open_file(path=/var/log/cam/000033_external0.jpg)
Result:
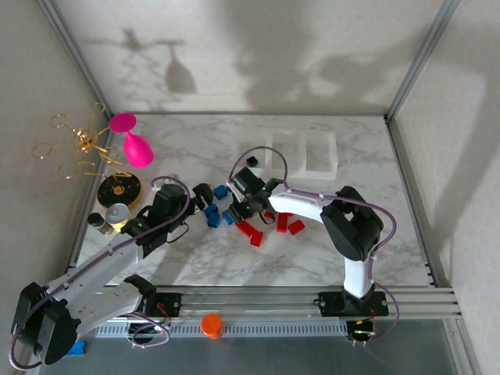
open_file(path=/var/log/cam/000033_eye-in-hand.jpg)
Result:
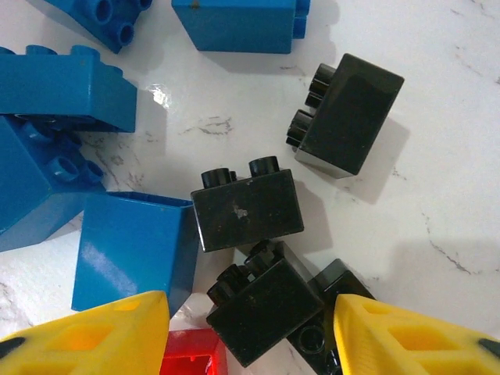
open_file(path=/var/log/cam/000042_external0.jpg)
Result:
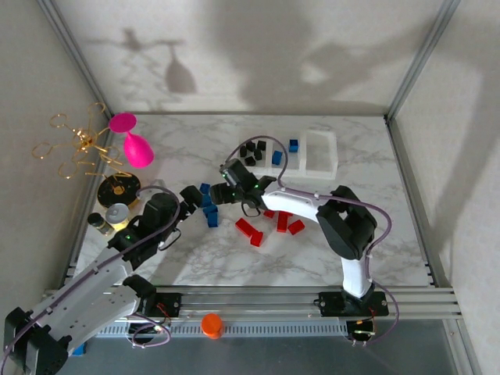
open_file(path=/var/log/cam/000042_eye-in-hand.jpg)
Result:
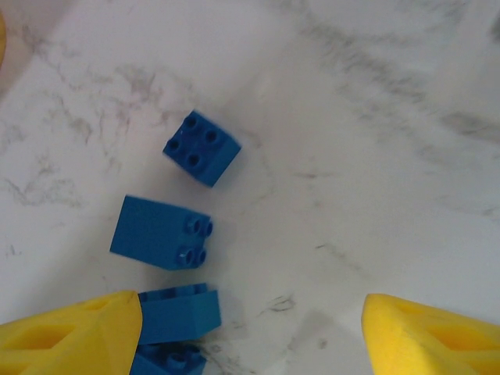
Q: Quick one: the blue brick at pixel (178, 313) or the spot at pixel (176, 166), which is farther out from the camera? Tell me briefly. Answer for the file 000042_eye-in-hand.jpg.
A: I think the spot at pixel (176, 166).
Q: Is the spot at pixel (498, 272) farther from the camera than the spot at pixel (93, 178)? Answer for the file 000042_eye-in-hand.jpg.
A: no
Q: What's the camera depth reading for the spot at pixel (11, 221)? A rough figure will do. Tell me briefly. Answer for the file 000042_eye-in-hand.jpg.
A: 23 centimeters or so.
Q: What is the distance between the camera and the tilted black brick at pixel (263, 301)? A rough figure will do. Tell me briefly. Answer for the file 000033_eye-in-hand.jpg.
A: Depth: 9 centimeters.
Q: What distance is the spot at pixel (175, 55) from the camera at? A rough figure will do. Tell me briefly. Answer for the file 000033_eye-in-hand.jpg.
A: About 13 centimeters from the camera.
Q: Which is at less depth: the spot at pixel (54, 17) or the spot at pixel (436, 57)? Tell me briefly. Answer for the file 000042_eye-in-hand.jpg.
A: Closer: the spot at pixel (436, 57)
